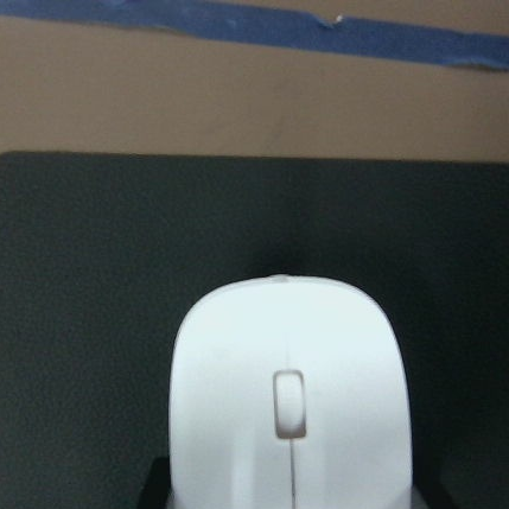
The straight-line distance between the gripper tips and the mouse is 30 mm.
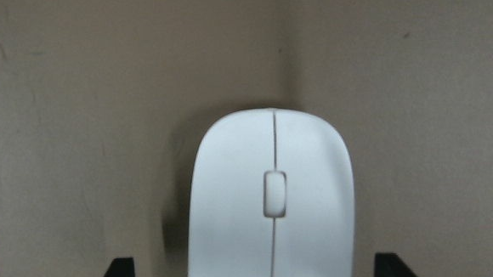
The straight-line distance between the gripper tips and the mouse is 40 mm.
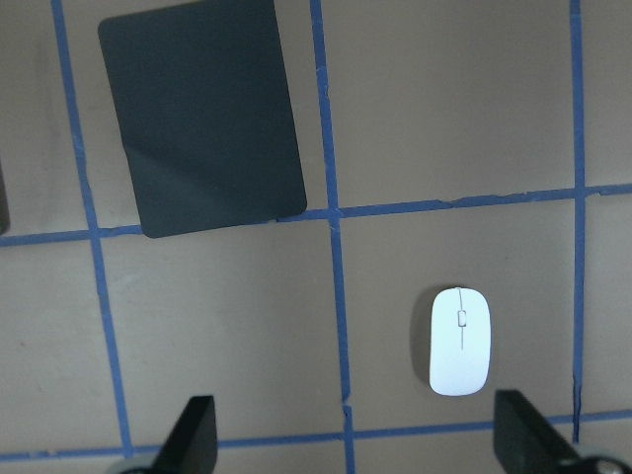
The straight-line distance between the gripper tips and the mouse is 317 mm.
